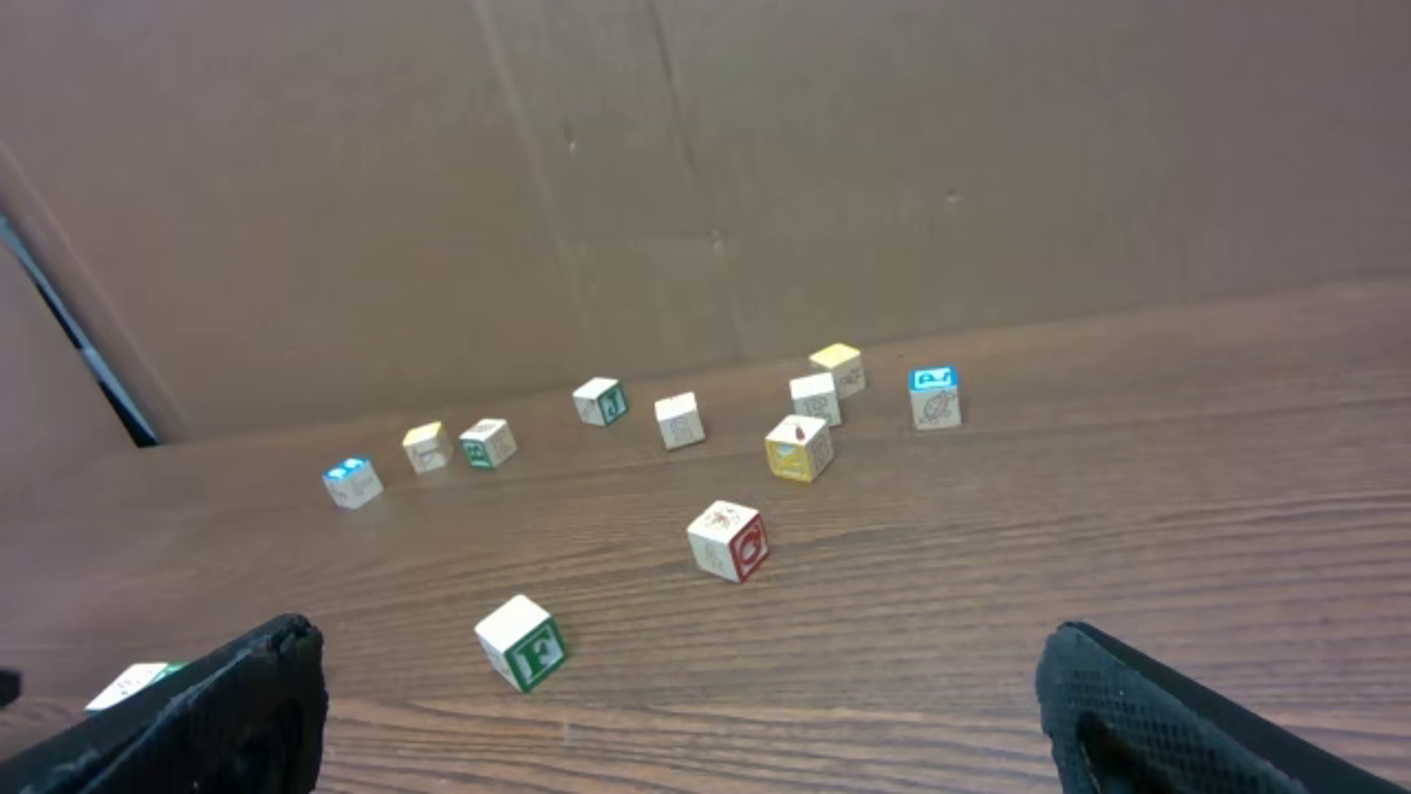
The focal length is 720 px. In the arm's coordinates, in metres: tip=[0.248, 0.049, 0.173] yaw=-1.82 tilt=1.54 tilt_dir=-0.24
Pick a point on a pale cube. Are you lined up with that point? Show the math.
Pale cube: at (521, 640)
Where the gripper would land if it went straight down: below the picture
Offset right in the picture ≈ -0.132 m
Offset up in the picture ≈ 0.188 m
Picture right, in the arm's axes = (cos(yaw), sin(yaw)) = (cos(-1.82), sin(-1.82)) = (-0.247, -0.969)
Picture up, in the arm's axes = (-sin(yaw), cos(yaw)) = (0.969, -0.247)
Move = offset right * picture right + offset up * picture up = -0.132 * (-0.247, -0.969) + 0.188 * (0.969, -0.247) = (0.215, 0.081) m
Target = tip + move = (0.248, 0.049) + (0.215, 0.081) = (0.463, 0.130) m
Distance to move = sqrt(0.215^2 + 0.081^2) = 0.230 m
Lined up (within 0.02 m)? 0.230 >= 0.02, so no
